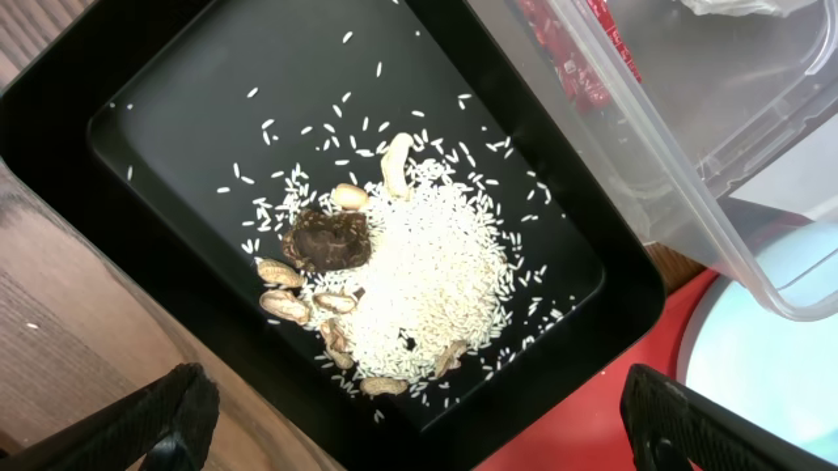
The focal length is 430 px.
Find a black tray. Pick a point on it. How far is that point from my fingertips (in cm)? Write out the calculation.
Where the fingertips would meet: at (415, 386), depth ≈ 9.5 cm
Black tray: at (159, 230), depth ≈ 21.5 cm
Ahead = object depth − fingertip depth = 21.5 − 9.5 = 12.0 cm
Right of the fingertips ≈ -13.2 cm
Down from the fingertips ≈ -3.7 cm
Straight-line distance = √(ahead² + right² + down²) = √(12.0² + (-13.2)² + (-3.7)²) = 18.2 cm
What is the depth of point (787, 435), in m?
0.284
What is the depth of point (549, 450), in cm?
27.4
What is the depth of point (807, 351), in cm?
27.1
